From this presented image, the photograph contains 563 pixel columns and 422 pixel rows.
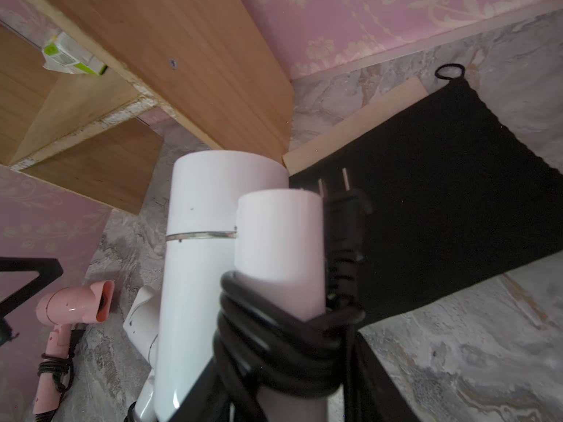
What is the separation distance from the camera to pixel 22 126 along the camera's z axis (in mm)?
423

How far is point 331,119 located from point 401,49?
143 mm

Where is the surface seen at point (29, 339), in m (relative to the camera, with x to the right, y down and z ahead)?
(-0.560, 0.265, 0.569)

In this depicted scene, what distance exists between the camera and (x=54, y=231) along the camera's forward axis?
60.8 cm

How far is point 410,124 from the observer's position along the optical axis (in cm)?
29.0

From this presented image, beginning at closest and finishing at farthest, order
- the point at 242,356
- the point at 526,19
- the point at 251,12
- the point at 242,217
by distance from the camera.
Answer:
the point at 242,356 < the point at 242,217 < the point at 526,19 < the point at 251,12

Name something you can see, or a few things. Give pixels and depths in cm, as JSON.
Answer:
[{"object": "shelf", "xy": [204, 68], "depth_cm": 25.8}]

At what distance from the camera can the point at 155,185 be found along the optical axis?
58.7cm

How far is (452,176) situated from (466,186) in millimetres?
16

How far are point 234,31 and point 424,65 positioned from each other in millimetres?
259

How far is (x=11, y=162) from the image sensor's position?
39.8 cm

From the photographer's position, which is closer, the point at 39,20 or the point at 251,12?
the point at 251,12

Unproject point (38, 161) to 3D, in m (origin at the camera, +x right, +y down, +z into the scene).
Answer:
(-0.354, -0.068, 0.368)

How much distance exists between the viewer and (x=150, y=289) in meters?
0.41

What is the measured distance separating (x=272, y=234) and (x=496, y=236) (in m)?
0.23

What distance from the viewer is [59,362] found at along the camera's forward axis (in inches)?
18.62

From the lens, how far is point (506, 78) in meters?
0.27

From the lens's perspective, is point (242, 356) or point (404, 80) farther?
point (404, 80)
